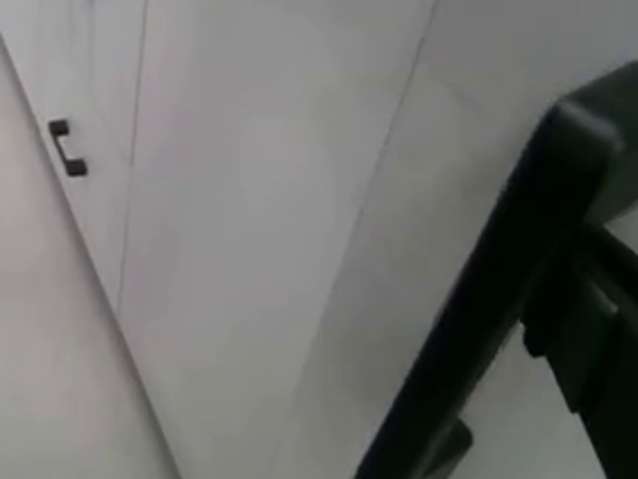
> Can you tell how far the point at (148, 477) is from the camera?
Its depth is about 76.5cm.
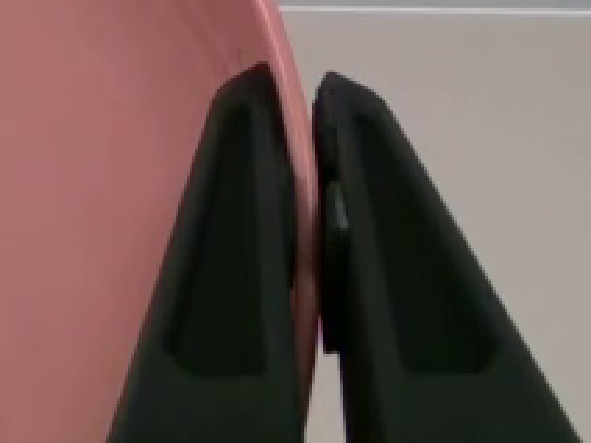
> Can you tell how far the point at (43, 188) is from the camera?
Its depth is about 15.7cm.
